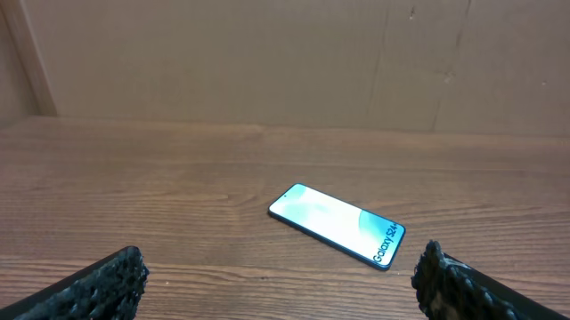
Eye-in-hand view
**What forward distance along the gripper's axis separates the fingertips from the phone?
A: 7.7 inches
B: 16.1 inches
C: 3.7 inches
D: 1.8 inches**
A

**left or right of the jaws: the phone
A: left
B: right**
B

